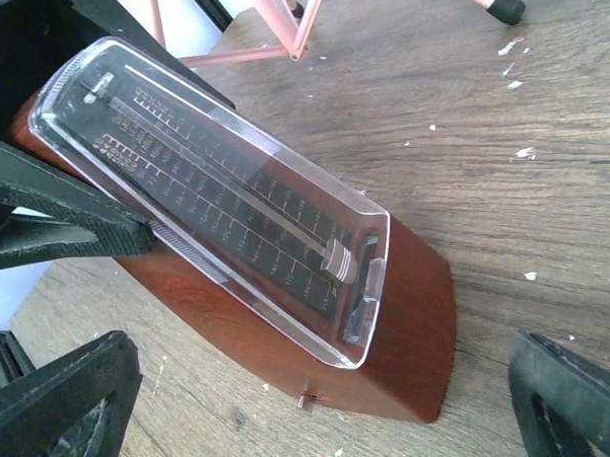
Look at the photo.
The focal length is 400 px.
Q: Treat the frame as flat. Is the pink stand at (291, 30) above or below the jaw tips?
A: Above.
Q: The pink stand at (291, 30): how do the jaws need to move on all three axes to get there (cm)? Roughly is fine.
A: 3cm left, 7cm up, 38cm forward.
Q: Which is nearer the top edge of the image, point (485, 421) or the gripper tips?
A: The gripper tips.
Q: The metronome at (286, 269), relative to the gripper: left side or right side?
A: Left.
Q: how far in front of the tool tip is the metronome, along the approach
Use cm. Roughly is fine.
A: 4cm.
